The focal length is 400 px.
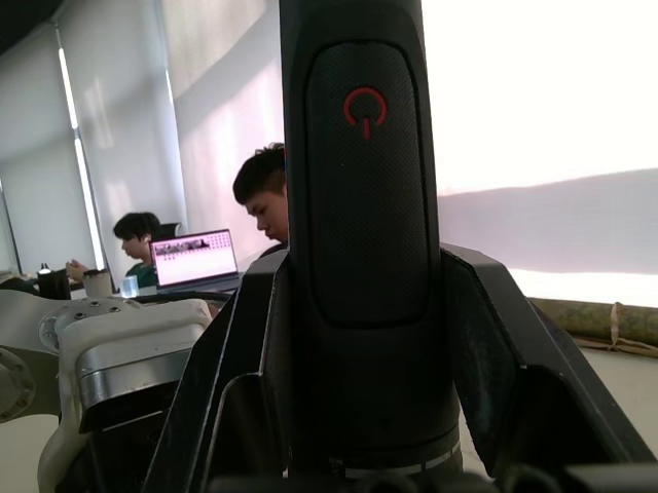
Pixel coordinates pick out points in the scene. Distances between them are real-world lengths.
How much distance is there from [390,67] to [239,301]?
0.052 metres

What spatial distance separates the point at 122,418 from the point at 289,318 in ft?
0.338

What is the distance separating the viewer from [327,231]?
0.255ft

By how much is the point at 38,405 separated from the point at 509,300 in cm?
24.5

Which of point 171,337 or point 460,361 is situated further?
point 171,337

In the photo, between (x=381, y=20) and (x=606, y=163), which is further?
(x=606, y=163)

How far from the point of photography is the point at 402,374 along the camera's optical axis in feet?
0.257

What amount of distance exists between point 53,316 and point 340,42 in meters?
0.218

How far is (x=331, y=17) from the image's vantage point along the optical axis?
0.076m

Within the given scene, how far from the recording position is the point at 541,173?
0.836m

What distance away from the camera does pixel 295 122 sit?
79mm

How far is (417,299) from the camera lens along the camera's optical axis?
0.257 ft

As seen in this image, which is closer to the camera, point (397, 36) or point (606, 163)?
point (397, 36)

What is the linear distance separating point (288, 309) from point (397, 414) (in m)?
0.030

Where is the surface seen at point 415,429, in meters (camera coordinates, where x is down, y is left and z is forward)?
(0.037, -0.018, 0.079)

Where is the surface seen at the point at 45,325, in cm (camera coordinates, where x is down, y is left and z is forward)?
(4.4, 14.9, 21.1)

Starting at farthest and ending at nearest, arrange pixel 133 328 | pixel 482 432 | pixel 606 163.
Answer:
pixel 606 163 → pixel 133 328 → pixel 482 432

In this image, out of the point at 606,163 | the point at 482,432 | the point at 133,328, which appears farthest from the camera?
the point at 606,163

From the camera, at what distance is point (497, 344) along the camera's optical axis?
0.197 feet

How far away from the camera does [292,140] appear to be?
80 millimetres

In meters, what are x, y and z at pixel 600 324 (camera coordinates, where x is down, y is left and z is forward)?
(0.106, -0.360, 0.519)

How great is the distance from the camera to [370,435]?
3.10 inches

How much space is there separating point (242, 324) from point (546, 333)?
4.7cm
